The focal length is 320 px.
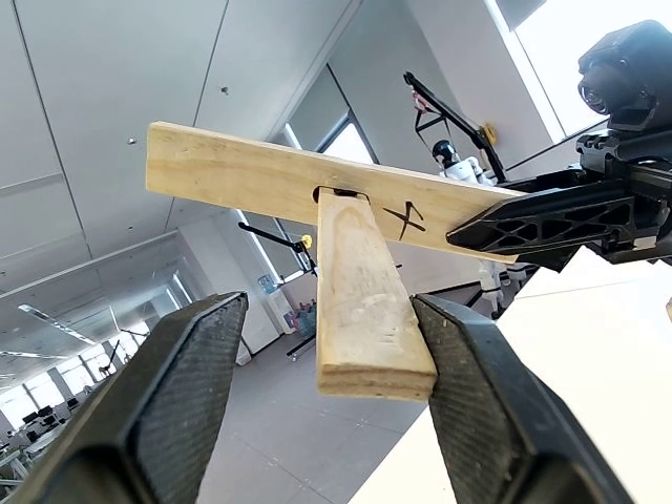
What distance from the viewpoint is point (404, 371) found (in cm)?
7.7

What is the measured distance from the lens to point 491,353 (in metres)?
0.062

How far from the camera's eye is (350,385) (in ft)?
0.252

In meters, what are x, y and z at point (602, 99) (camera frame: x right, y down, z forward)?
(0.148, -0.097, 0.176)

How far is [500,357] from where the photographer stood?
0.202 ft

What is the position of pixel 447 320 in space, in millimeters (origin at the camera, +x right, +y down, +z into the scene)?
(25, 10, 72)

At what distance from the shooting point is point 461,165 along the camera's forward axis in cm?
187.2

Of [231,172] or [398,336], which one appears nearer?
[398,336]

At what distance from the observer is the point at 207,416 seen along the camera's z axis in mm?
75

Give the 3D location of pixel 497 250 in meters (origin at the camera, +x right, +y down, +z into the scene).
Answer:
(0.093, -0.014, 0.184)

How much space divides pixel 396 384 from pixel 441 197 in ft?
0.436

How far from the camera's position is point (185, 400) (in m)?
0.065

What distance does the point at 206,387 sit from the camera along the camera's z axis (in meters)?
0.073

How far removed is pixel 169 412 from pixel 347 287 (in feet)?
0.176

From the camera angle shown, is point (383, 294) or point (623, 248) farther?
point (623, 248)

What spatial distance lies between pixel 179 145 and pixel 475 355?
14.7 cm

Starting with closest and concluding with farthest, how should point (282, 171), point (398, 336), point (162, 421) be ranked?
point (162, 421) → point (398, 336) → point (282, 171)

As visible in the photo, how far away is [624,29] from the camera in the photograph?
17.0cm

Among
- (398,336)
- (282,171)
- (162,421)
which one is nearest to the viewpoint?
(162,421)

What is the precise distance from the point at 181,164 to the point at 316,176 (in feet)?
0.205

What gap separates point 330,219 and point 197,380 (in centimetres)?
7.7

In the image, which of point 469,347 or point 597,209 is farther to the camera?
point 597,209
